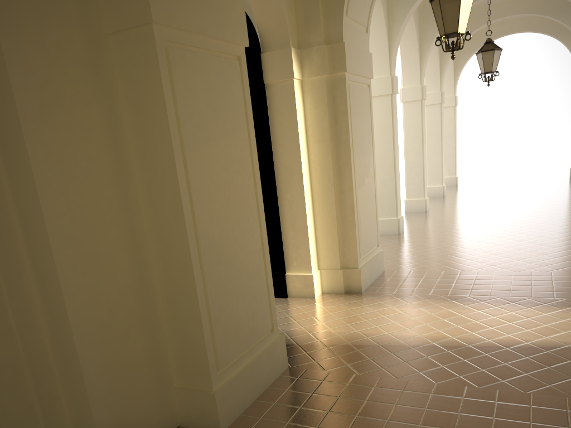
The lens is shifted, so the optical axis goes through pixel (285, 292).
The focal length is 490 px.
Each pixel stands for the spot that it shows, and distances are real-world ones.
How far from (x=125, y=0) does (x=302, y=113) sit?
444cm

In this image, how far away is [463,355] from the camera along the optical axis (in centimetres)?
574

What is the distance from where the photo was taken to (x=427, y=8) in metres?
14.7

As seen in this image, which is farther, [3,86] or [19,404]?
[19,404]

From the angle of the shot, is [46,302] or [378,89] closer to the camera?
[46,302]

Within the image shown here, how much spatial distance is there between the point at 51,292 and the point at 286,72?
5.41 meters

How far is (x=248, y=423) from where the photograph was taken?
480 cm

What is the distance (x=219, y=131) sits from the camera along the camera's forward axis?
4583 millimetres

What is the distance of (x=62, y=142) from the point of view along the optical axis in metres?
3.59

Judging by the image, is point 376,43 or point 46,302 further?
point 376,43

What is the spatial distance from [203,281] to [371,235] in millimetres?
5261

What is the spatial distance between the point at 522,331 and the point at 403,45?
12.0 m

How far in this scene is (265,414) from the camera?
493 cm

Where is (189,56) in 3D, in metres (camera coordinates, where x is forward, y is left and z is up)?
(4.15, 0.82, 2.00)

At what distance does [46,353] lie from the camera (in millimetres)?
3860

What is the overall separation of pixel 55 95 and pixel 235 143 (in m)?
1.76

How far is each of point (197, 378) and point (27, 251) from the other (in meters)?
1.86

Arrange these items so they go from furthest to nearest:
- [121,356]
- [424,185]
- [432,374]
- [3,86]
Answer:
1. [424,185]
2. [432,374]
3. [121,356]
4. [3,86]

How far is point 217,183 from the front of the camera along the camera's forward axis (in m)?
4.58

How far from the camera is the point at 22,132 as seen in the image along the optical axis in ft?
10.8

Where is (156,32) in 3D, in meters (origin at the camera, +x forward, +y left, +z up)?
(3.79, 1.00, 2.02)

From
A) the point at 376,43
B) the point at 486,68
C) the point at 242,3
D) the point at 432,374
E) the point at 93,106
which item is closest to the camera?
the point at 93,106

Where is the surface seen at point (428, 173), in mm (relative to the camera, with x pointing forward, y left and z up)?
(19742, -5782, 4807)
